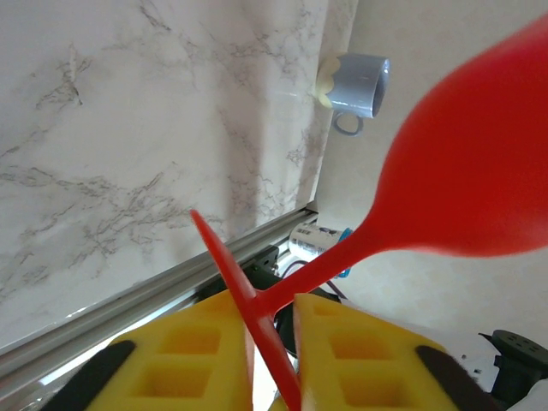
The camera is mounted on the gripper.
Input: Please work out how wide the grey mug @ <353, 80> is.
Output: 11.0 cm
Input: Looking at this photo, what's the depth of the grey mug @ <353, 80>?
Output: 48.7 cm
